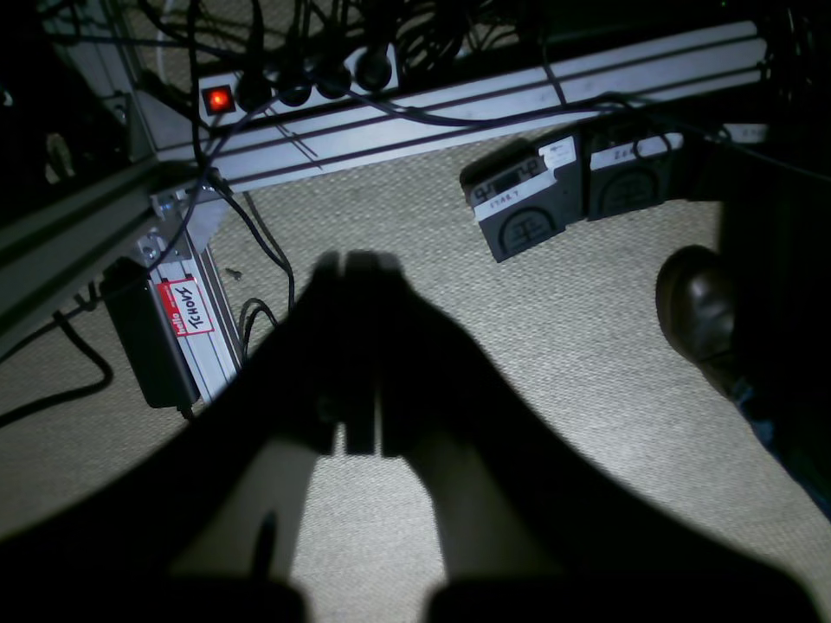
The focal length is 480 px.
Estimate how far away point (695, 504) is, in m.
0.903
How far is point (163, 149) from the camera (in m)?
0.496
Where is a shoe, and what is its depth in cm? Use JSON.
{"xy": [693, 279], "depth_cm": 61.9}
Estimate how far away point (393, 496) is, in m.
0.906
